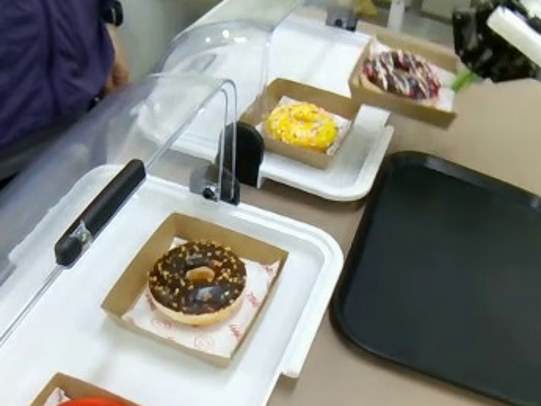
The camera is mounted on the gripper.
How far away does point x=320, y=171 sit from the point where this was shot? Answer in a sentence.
Point x=320, y=171 has a depth from the camera of 704mm.
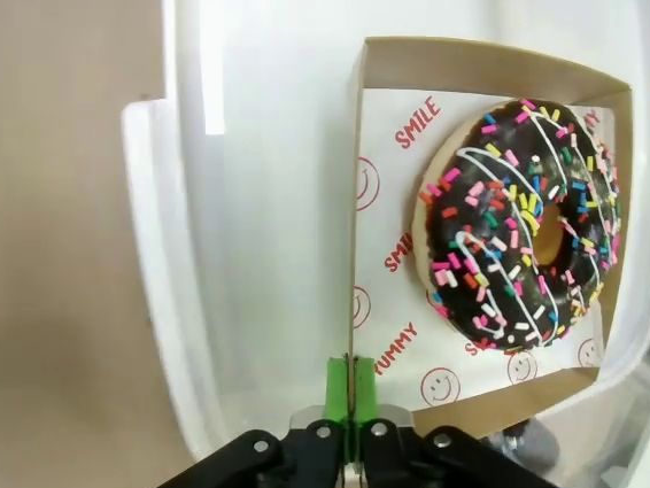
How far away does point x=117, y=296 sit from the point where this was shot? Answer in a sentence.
Point x=117, y=296 has a depth from the camera of 163mm.
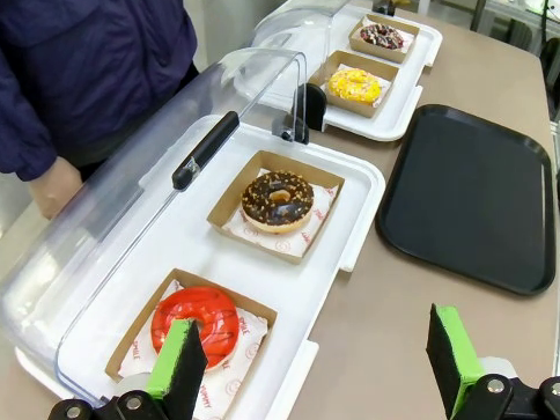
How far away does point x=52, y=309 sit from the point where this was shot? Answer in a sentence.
Point x=52, y=309 has a depth from the camera of 276mm.
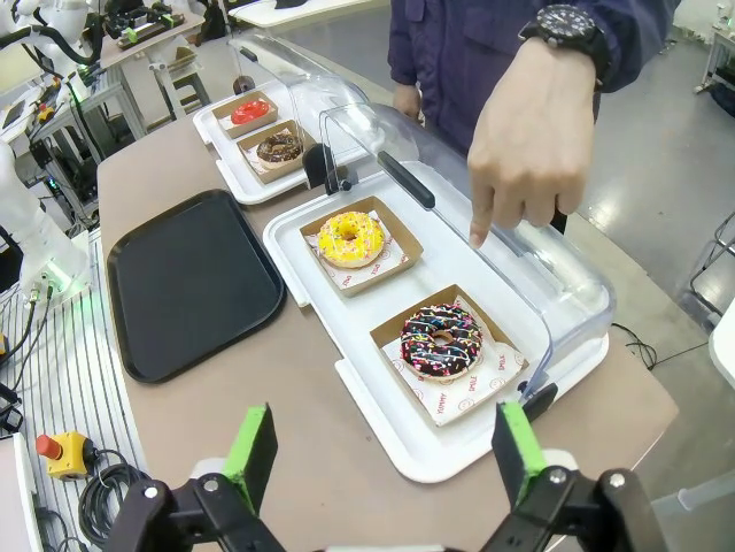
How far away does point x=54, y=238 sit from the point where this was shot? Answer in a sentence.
Point x=54, y=238 has a depth from the camera of 774mm.
